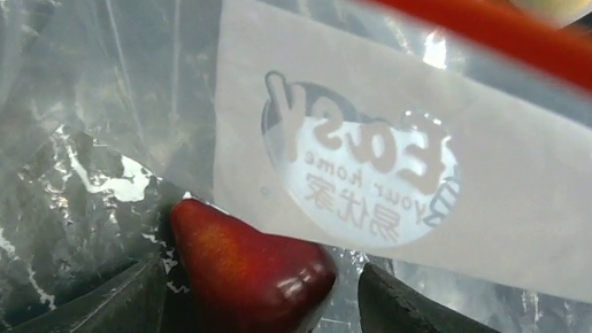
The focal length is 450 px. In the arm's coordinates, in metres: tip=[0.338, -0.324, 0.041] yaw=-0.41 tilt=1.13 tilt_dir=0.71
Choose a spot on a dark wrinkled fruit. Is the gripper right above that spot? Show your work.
Dark wrinkled fruit: at (261, 287)
Spot straight below the gripper: (258, 273)
Offset right in the image ≈ -0.009 m
Offset up in the image ≈ -0.003 m
Image right, in the arm's axes = (cos(yaw), sin(yaw)) = (cos(-0.41), sin(-0.41)) = (0.917, -0.399)
Image up, in the arm's axes = (-sin(yaw), cos(yaw)) = (0.399, 0.917)
Move = offset right × image right + offset up × image up = -0.009 × (0.917, -0.399) + (-0.003) × (0.399, 0.917) = (-0.009, 0.001) m
Target = tip + move = (0.338, -0.324) + (-0.009, 0.001) = (0.329, -0.323) m
Length of the move = √((-0.009)² + 0.001²) = 0.009 m
Lined up (within 0.02 m)? 0.009 < 0.02, so yes
